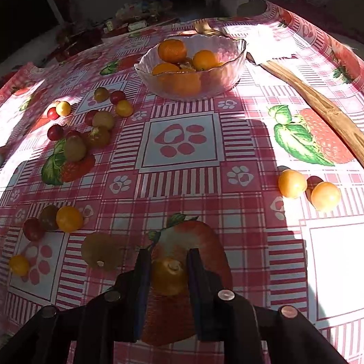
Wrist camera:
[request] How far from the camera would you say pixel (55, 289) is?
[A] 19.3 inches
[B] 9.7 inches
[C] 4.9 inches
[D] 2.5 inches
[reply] [C]
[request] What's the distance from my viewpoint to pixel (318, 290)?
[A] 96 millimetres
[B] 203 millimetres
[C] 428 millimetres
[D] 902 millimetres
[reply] [A]
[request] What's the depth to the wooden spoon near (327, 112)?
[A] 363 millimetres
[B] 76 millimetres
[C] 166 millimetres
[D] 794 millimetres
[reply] [C]
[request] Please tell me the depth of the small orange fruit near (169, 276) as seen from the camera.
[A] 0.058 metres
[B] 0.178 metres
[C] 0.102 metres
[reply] [C]
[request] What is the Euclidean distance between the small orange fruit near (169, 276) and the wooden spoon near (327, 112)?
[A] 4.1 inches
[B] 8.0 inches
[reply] [B]
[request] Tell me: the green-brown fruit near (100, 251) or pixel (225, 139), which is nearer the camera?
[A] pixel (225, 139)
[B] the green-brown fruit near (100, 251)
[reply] [B]
